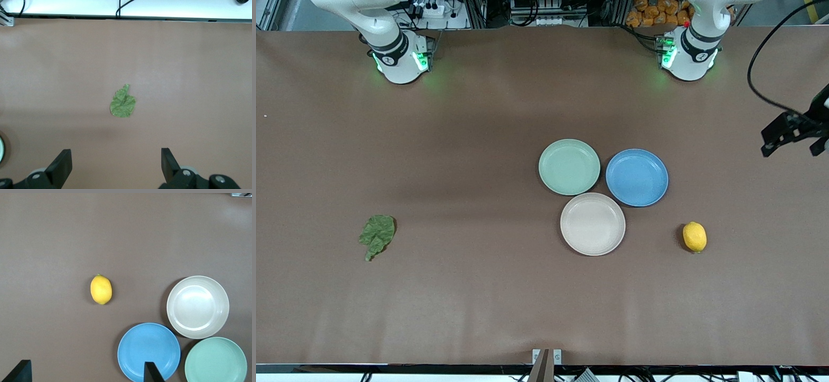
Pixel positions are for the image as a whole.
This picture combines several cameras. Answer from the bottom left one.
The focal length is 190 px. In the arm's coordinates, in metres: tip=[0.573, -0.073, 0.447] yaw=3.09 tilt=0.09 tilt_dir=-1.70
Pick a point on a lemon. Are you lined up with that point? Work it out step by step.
Lemon: at (101, 288)
Where the gripper would land: (96, 318)
Offset right in the picture ≈ 0.016 m
Offset up in the picture ≈ 0.091 m
Picture right, in the arm's axes = (cos(yaw), sin(yaw)) = (cos(3.09), sin(3.09)) = (-0.999, 0.052)
Picture up, in the arm's axes = (-sin(yaw), cos(yaw)) = (-0.052, -0.999)
Move = offset right * picture right + offset up * picture up = 0.016 * (-0.999, 0.052) + 0.091 * (-0.052, -0.999) = (-0.021, -0.090) m
New position = tip + move = (0.573, -0.073) + (-0.021, -0.090) = (0.552, -0.163) m
Length of the move = sqrt((-0.021)^2 + (-0.090)^2) = 0.092 m
Lined up (within 0.02 m)? 0.092 >= 0.02, so no
